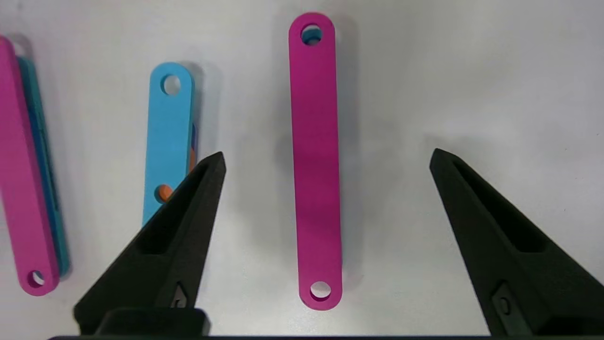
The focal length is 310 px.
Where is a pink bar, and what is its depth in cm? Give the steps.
Pixel: (315, 160)
Edge pixels: (293, 162), (338, 160)
Size in pixels = √((338 - 293)² + (162 - 160)²) = 45 px
Real size ≈ 1.9 cm
Depth = focal length · real size / size in pixels = 310 · 1.9 / 45 = 13.1 cm
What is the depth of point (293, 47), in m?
0.131
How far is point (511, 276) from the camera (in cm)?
7.9
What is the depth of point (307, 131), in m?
0.133
